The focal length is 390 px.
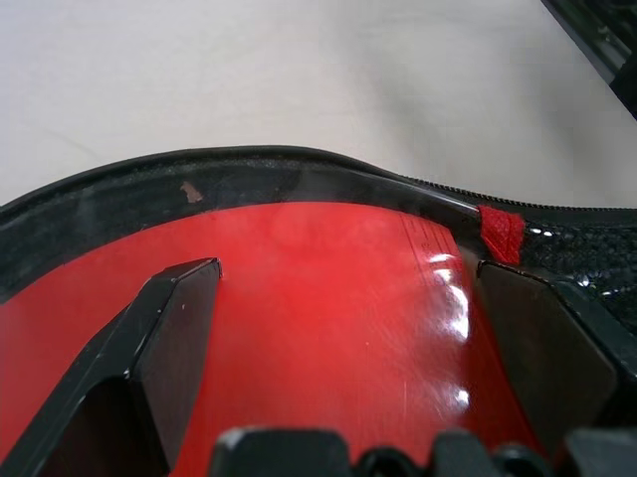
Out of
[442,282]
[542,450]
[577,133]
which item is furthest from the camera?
[577,133]

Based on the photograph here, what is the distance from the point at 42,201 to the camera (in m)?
0.11

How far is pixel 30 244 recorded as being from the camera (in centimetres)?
10.4

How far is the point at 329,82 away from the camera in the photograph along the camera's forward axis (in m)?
0.18

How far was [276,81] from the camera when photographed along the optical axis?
0.18 metres

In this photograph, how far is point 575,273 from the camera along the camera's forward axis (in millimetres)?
101

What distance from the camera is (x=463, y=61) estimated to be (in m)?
0.19

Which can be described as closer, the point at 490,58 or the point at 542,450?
the point at 542,450

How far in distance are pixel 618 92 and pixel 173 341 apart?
0.692ft

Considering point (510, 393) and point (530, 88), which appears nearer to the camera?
point (510, 393)

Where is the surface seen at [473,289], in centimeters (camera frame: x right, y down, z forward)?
(4.0, 1.3, 10.3)

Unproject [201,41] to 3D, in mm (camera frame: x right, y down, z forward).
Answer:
(-57, -97, 190)

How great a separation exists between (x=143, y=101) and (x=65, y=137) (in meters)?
0.03

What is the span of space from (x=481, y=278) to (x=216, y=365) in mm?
70

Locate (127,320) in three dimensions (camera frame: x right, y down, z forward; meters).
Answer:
(-0.032, 0.014, 0.066)

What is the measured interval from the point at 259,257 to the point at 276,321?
19 mm

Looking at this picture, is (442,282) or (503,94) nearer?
(442,282)

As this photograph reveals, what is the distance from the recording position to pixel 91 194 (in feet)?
0.36

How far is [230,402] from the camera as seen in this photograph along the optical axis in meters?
0.09

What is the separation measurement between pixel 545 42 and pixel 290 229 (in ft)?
0.60

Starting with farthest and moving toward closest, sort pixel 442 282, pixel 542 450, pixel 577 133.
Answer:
pixel 577 133 → pixel 442 282 → pixel 542 450

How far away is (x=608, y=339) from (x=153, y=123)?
6.14 inches

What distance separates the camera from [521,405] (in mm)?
83
